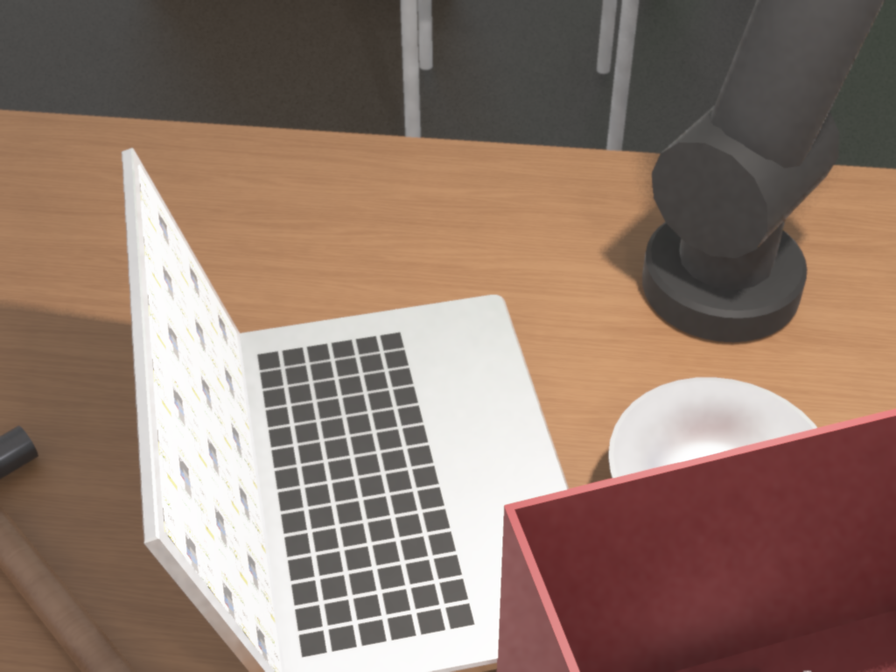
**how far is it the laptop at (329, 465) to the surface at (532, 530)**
approx 29.1 centimetres

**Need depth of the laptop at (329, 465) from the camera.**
About 90.6 centimetres from the camera.

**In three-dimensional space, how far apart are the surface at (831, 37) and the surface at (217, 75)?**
They're about 210.1 centimetres apart.

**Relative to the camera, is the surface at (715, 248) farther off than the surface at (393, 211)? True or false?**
false

